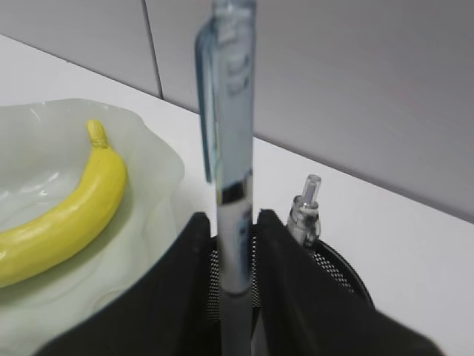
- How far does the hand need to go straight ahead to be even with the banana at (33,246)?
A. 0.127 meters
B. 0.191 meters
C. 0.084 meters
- C
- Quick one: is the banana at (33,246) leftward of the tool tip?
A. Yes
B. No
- A
